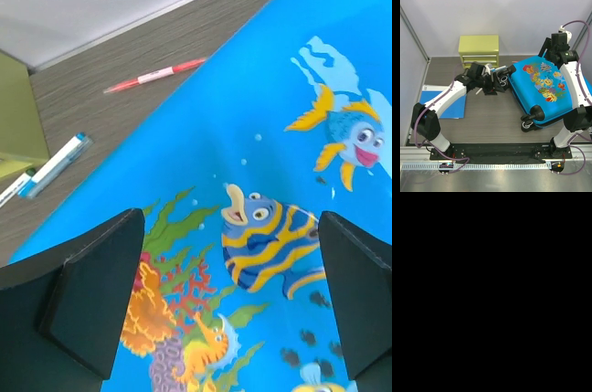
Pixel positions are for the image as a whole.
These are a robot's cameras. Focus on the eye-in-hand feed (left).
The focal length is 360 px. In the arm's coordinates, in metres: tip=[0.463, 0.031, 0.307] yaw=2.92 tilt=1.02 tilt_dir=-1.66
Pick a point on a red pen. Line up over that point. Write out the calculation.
Red pen: pixel (156, 75)
Spot straight below the gripper: (253, 216)
Offset right in the image ≈ -0.160 m
Offset up in the image ≈ 0.182 m
Image right, in the arm's axes = (cos(yaw), sin(yaw)) = (cos(2.92), sin(2.92)) = (-0.976, 0.220)
Image up, in the arm's axes = (-sin(yaw), cos(yaw)) = (-0.220, -0.976)
Move = offset right × image right + offset up × image up = -0.160 × (-0.976, 0.220) + 0.182 × (-0.220, -0.976) = (0.116, -0.213) m
New position = tip + move = (0.463, 0.031) + (0.116, -0.213) = (0.579, -0.182) m
Length of the move = √(0.116² + (-0.213)²) = 0.243 m
Already lined up (within 0.02 m)? 0.243 ≥ 0.02, so no
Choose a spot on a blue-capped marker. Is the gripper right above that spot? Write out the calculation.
Blue-capped marker: pixel (54, 163)
Spot straight below the gripper: (253, 216)
Offset right in the image ≈ -0.300 m
Offset up in the image ≈ 0.069 m
Image right, in the arm's axes = (cos(yaw), sin(yaw)) = (cos(2.92), sin(2.92)) = (-0.976, 0.220)
Image up, in the arm's axes = (-sin(yaw), cos(yaw)) = (-0.220, -0.976)
Move = offset right × image right + offset up × image up = -0.300 × (-0.976, 0.220) + 0.069 × (-0.220, -0.976) = (0.278, -0.133) m
New position = tip + move = (0.463, 0.031) + (0.278, -0.133) = (0.741, -0.102) m
Length of the move = √(0.278² + (-0.133)²) = 0.308 m
Lined up (within 0.02 m)? 0.308 ≥ 0.02, so no
